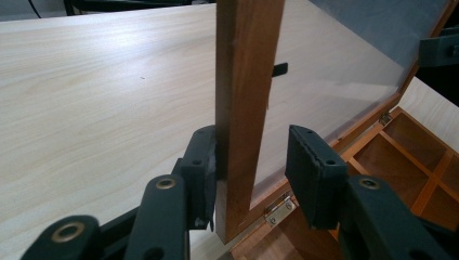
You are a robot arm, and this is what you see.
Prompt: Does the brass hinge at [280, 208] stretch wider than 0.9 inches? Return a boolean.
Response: False

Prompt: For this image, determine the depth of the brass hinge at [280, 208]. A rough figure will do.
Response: 6 inches.

